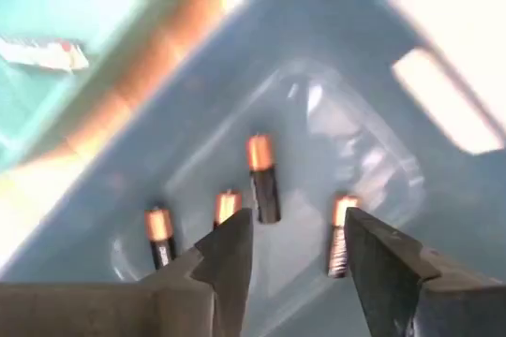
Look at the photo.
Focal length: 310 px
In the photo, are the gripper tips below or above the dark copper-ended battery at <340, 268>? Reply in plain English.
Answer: The gripper tips appear above the dark copper-ended battery at <340, 268> in the photo.
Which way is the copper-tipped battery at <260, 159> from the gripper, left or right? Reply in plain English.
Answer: Aligning the TCP with the copper-tipped battery at <260, 159> requires a shift to the left.
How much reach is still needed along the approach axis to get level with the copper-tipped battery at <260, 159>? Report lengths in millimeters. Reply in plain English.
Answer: In the gripper's forward direction, the gap from the tips to the copper-tipped battery at <260, 159> measures 60 millimeters.
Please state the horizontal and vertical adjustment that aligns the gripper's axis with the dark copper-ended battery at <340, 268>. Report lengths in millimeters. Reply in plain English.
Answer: The in-plane displacement from the gripper axis to the dark copper-ended battery at <340, 268> amounts to 32 millimeters right and 61 millimeters down.
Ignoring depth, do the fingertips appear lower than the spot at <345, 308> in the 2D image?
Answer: No.
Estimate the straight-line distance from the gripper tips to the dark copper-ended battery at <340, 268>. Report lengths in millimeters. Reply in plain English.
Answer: The dark copper-ended battery at <340, 268> is located 87 millimeters from the end effector's fingertips.
